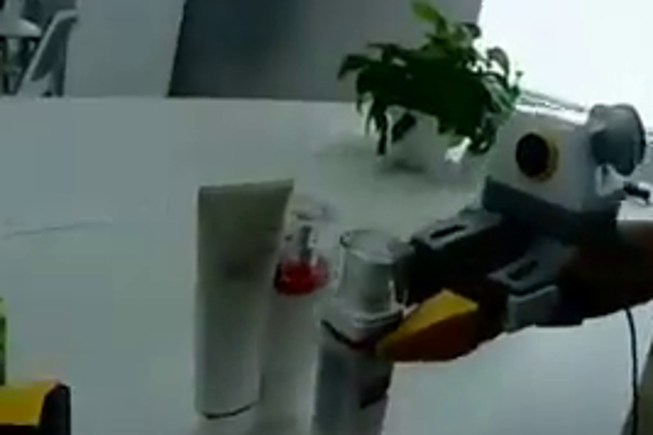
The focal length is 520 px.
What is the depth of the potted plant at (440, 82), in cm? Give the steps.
True span ~ 30.6 cm
Edge pixels: (377, 135), (482, 48)
Span in the image = sqrt((482 - 377)**2 + (135 - 48)**2) = 136 px
Distance from the camera = focal length * true span / span in the image = 520 * 30.6 / 136 = 117.0 cm
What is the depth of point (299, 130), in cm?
122.4
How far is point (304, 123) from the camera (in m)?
1.34
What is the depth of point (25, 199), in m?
0.53
